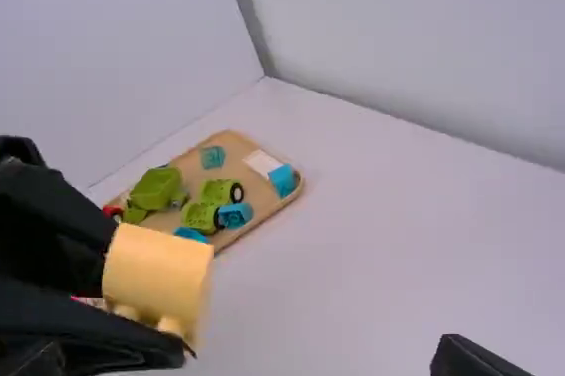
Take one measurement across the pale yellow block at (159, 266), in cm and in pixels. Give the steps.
Real span ≈ 2.7 cm
Edge pixels: (145, 317), (168, 234)
Apparent span = √((168 − 145)² + (317 − 234)²) = 86 px
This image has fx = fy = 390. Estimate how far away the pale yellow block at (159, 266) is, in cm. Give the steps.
Distance = focal length × real span / apparent span = 390 × 2.7 / 86 = 12.2 cm
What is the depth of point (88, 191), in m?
0.771
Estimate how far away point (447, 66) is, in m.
0.459
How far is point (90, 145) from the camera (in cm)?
74.7
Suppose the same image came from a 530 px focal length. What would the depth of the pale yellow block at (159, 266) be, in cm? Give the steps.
Distance = focal length × real span / apparent span = 530 × 2.7 / 86 = 16.6 cm
